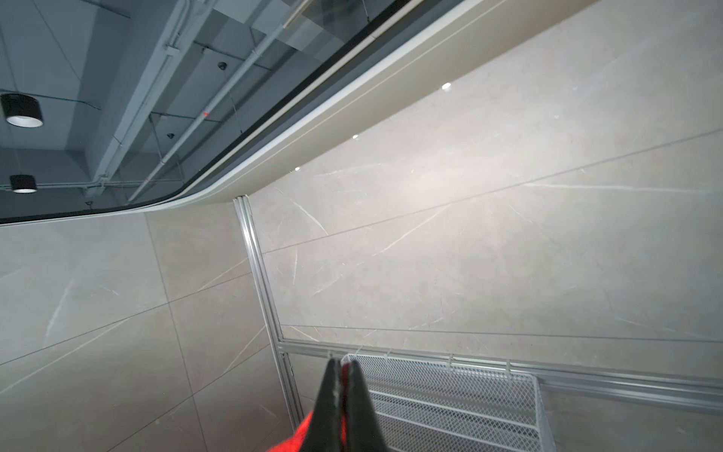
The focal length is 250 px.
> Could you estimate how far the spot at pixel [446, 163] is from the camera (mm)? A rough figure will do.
About 484 millimetres
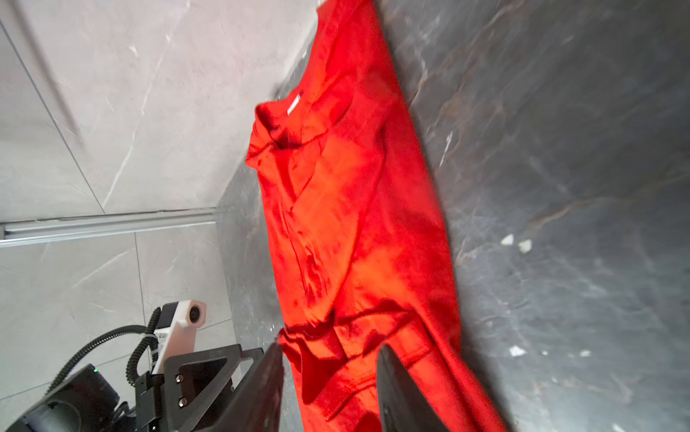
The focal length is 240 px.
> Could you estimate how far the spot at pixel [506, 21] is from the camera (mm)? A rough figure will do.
About 113 millimetres
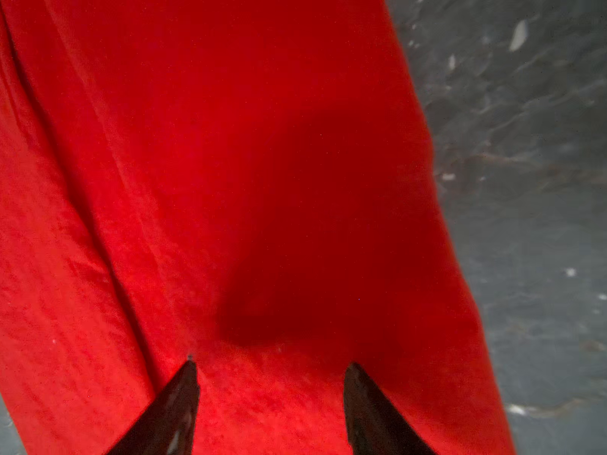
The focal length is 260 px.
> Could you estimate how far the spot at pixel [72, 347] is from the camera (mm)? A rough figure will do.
About 123 millimetres
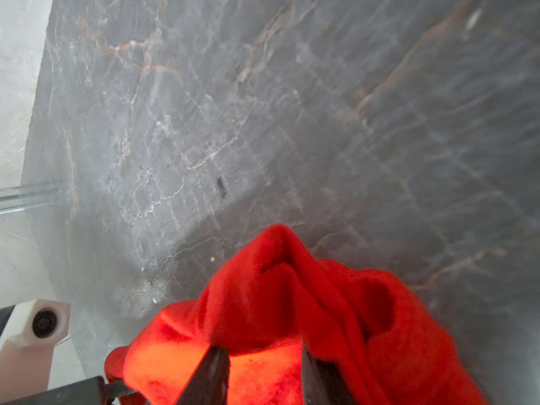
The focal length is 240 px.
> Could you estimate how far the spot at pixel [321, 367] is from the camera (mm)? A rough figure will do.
About 72 millimetres
